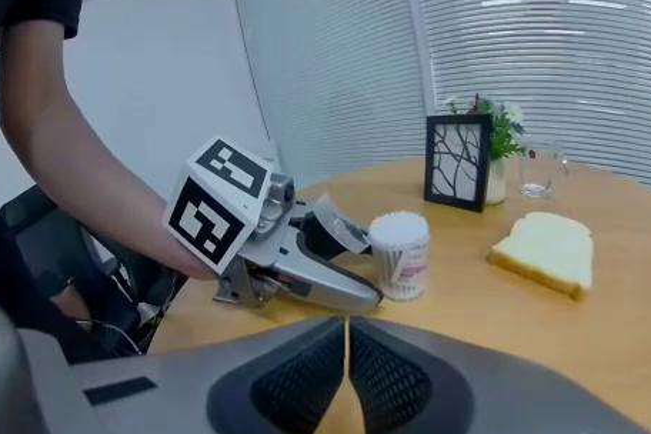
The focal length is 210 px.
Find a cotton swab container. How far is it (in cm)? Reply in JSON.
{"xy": [399, 237], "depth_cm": 18.5}
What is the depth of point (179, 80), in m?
1.002
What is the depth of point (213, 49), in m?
1.036
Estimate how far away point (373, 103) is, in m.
0.890
